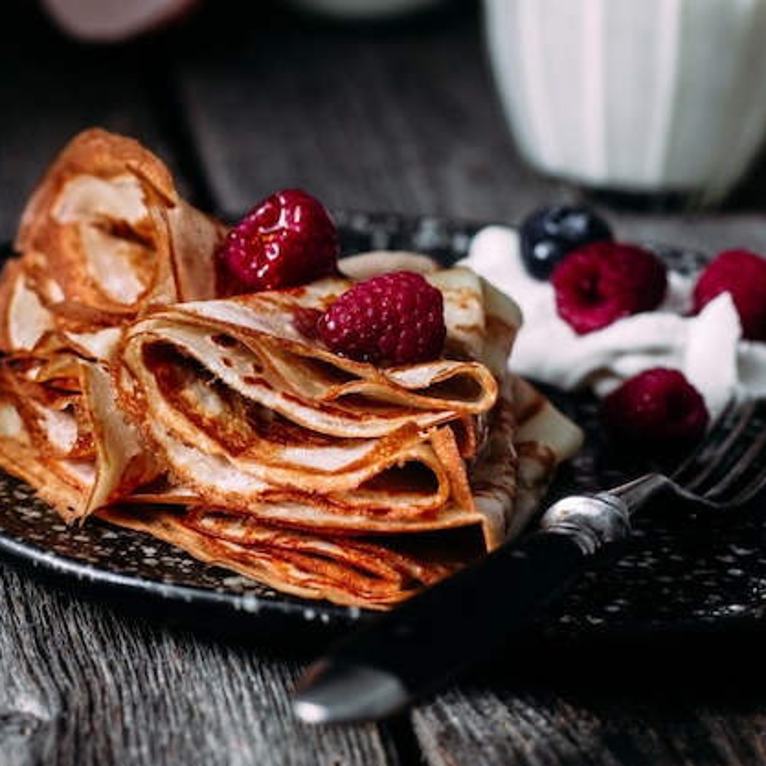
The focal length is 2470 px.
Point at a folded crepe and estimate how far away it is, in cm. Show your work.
Pixel: (248, 401)
Edges: (0, 296), (529, 517)
Size in pixels = √((529 - 0)² + (517 - 296)²) = 573 px
True size ≈ 10.8 cm
Distance from the camera = focal length × true size / size in pixels = 2470 × 10.8 / 573 = 46.6 cm
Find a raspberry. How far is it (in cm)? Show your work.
Pixel: (386, 320)
Edges: (318, 327), (443, 315)
Size in pixels = √((443 - 318)² + (327 - 315)²) = 126 px
True size ≈ 2.4 cm
Distance from the camera = focal length × true size / size in pixels = 2470 × 2.4 / 126 = 47.0 cm
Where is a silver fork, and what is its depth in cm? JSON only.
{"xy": [531, 572], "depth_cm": 40.9}
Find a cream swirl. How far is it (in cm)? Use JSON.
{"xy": [629, 337], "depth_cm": 55.8}
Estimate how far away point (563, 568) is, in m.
0.415
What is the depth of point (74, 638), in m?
0.452
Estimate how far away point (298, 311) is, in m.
0.473
